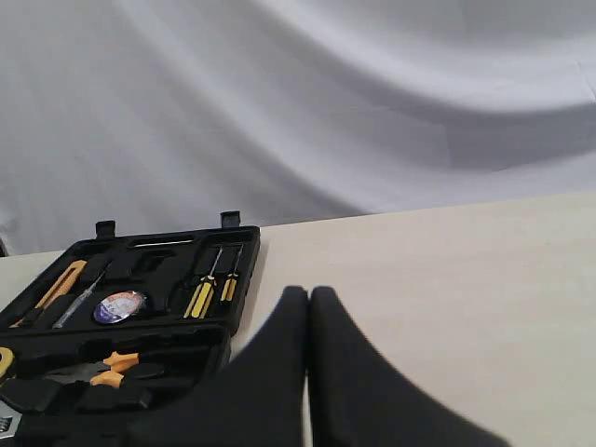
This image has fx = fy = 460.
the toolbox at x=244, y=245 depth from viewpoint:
59.1 cm.
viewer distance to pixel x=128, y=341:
43.6 cm.
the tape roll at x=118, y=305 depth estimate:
49.1 cm.
